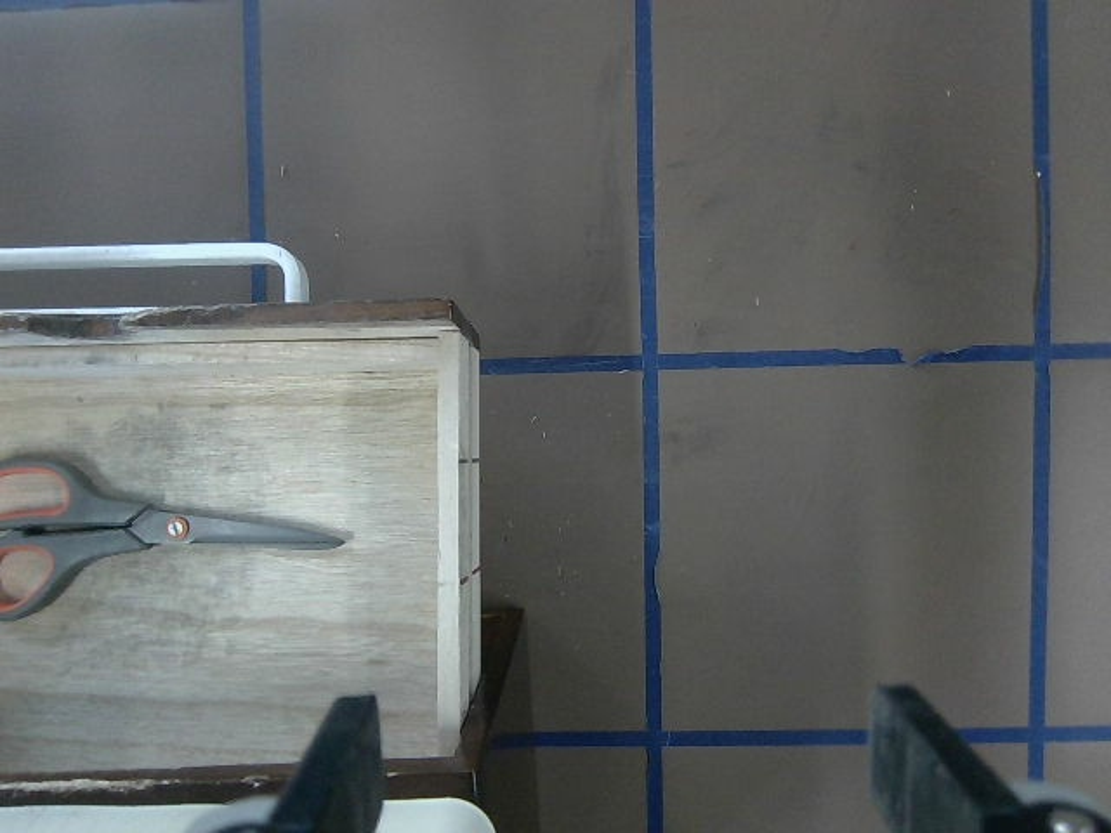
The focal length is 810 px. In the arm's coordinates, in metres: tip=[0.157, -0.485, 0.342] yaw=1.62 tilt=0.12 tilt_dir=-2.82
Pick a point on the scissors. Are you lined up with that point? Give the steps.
Scissors: pixel (59, 524)
Going straight down, the gripper lands at: (602, 517)
Gap right in the picture ≈ -0.264 m
Gap up in the picture ≈ 0.016 m
Picture right, in the arm's axes = (cos(yaw), sin(yaw)) = (cos(1.62), sin(1.62)) = (-0.049, 0.999)
Picture up, in the arm's axes = (-sin(yaw), cos(yaw)) = (-0.999, -0.049)
Move = gap right * picture right + gap up * picture up = -0.264 * (-0.049, 0.999) + 0.016 * (-0.999, -0.049) = (-0.003, -0.265) m
Goal = tip + move = (0.157, -0.485) + (-0.003, -0.265) = (0.154, -0.750) m
Distance to move = sqrt((-0.003)^2 + (-0.265)^2) = 0.265 m
Lined up (within 0.02 m)? 0.265 >= 0.02, so no
